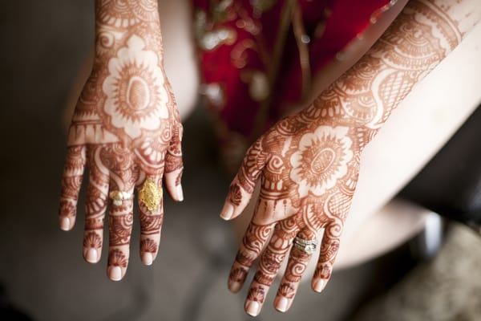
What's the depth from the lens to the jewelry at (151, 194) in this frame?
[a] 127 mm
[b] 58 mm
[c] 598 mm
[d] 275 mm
c
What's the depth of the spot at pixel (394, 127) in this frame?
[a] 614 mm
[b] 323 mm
a
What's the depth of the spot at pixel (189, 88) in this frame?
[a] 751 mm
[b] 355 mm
a
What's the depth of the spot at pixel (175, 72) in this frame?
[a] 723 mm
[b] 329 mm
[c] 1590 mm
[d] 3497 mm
a
